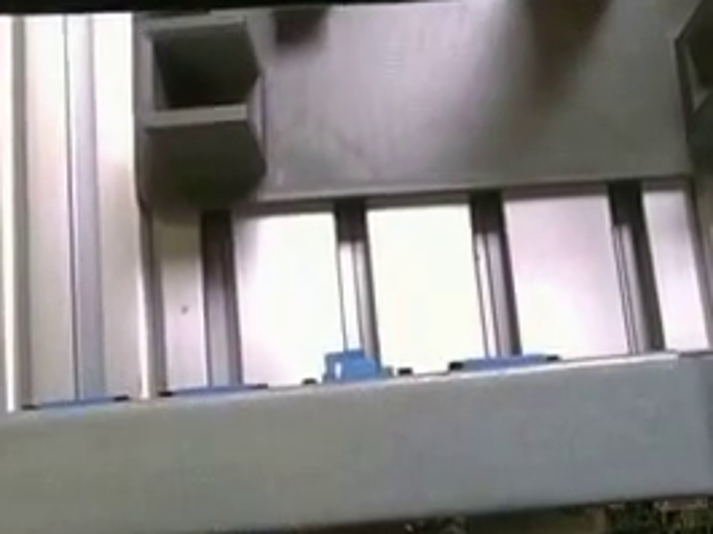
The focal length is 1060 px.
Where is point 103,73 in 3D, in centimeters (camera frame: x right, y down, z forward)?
(-7.7, -5.9, 32.0)

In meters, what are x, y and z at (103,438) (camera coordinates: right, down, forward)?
(-0.030, 0.020, 0.122)

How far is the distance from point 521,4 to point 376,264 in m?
0.089

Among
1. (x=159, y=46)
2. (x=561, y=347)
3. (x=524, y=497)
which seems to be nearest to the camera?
(x=524, y=497)

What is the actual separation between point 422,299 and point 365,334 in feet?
0.062

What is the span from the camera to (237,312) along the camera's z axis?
11.90 inches

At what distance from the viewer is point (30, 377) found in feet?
0.971

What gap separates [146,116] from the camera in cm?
27.3

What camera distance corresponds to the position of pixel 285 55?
0.314 m

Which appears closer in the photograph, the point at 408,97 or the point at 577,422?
the point at 577,422

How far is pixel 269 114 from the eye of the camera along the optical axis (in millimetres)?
311

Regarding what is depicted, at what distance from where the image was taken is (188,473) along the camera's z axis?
4.75 inches

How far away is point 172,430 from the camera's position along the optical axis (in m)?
0.122

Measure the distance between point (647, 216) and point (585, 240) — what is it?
1.9 cm

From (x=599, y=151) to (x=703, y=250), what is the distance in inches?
1.60

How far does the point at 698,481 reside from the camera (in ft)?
0.397

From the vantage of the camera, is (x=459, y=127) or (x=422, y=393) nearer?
(x=422, y=393)

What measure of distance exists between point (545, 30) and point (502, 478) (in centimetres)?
21.9

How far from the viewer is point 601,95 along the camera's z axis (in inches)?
12.25

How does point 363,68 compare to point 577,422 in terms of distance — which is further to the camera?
point 363,68

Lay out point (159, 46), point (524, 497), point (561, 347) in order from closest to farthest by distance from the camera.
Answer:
1. point (524, 497)
2. point (159, 46)
3. point (561, 347)

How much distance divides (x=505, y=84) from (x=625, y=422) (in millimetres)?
203

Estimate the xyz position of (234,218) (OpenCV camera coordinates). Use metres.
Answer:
(-0.036, -0.014, 0.308)
